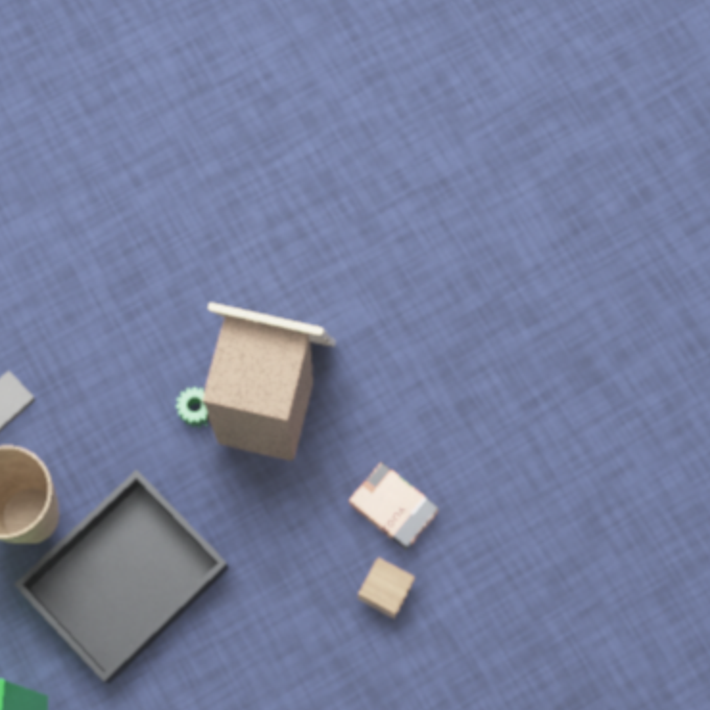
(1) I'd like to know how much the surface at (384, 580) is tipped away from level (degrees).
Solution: 0
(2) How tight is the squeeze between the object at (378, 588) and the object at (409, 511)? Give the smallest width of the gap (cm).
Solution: 1.7
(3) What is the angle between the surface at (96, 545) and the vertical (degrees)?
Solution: 89
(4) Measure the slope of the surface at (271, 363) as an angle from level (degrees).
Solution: 0
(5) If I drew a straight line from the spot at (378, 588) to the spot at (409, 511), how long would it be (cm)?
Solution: 6.0
